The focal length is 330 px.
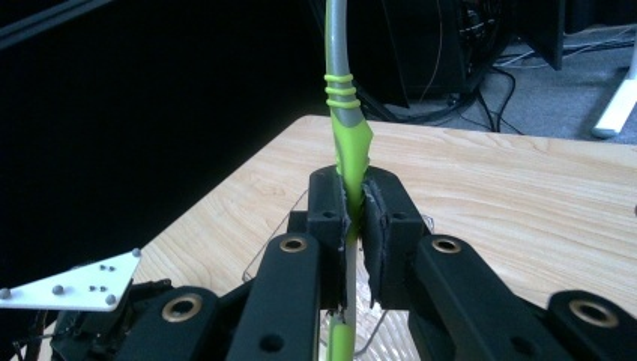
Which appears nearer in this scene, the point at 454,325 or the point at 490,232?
the point at 454,325

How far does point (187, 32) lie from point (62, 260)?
0.766 metres

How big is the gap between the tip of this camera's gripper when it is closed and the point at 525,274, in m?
0.229

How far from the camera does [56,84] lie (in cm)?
83.9

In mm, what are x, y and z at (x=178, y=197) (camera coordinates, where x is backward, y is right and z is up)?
(-1098, -471, -60)

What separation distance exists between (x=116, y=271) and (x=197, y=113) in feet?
2.972

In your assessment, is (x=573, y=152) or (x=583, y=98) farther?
(x=583, y=98)

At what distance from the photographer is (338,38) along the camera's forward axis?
0.089 m

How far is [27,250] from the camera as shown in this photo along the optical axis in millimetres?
862

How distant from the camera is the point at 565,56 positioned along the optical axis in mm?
1486

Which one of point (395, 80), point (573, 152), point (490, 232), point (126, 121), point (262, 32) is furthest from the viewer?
point (395, 80)

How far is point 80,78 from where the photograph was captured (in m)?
0.869

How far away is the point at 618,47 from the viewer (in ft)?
4.497

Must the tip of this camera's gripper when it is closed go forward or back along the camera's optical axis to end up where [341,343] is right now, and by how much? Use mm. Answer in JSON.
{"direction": "back", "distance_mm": 18}

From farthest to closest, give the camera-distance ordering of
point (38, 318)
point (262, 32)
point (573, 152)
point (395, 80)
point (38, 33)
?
point (395, 80)
point (262, 32)
point (38, 33)
point (573, 152)
point (38, 318)

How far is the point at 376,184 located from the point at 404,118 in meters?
1.589

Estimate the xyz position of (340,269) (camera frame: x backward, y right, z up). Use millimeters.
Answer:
(-80, 5, -22)

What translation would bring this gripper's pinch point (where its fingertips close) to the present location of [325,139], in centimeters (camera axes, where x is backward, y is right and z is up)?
(-45.0, 0.4, 7.7)

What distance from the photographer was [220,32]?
1099 mm

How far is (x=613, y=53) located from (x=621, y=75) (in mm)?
200

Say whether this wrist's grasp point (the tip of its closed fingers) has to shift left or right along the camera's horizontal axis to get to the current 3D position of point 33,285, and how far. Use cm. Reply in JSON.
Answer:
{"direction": "left", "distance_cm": 21.8}

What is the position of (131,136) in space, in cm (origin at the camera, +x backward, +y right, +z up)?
(-97.2, -55.8, 13.1)

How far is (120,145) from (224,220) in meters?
0.662

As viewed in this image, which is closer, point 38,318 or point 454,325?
point 454,325

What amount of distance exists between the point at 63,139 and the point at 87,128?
0.204 ft

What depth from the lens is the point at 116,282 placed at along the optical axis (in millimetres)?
263

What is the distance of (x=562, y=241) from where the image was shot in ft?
0.890
